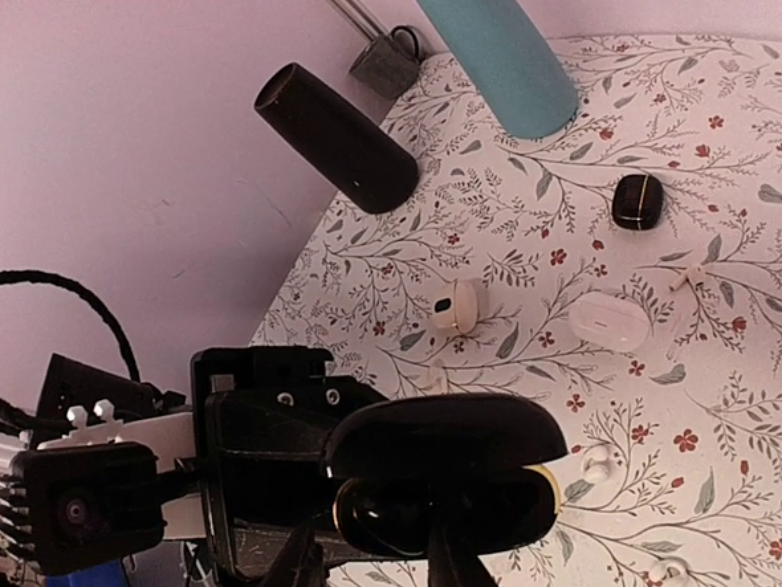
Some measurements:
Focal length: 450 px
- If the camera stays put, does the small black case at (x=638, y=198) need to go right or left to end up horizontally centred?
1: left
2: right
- 1
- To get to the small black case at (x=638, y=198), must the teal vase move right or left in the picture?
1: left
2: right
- 2
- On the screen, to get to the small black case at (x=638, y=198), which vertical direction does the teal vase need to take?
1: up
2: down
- 2
